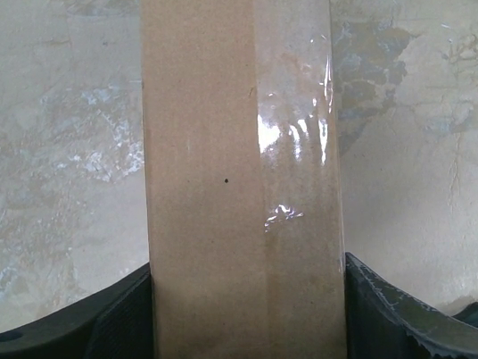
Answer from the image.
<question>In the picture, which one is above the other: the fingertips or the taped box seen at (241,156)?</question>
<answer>The taped box seen at (241,156).</answer>
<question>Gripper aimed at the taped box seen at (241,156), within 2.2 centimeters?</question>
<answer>Nope.</answer>
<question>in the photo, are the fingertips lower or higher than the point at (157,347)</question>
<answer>Higher.</answer>
